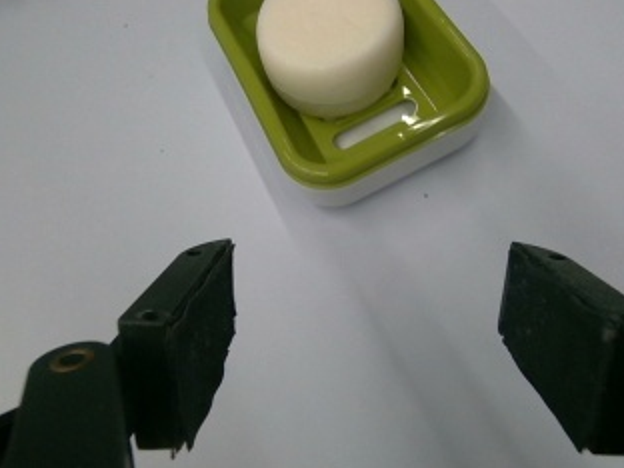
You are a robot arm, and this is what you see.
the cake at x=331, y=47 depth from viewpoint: 17.7 centimetres
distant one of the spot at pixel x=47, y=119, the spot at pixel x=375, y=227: the spot at pixel x=47, y=119
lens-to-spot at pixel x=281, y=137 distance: 17.8 centimetres
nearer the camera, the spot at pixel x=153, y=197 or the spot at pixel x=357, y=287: the spot at pixel x=357, y=287
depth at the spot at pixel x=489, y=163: 19.6 centimetres
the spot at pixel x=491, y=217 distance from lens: 18.8 centimetres
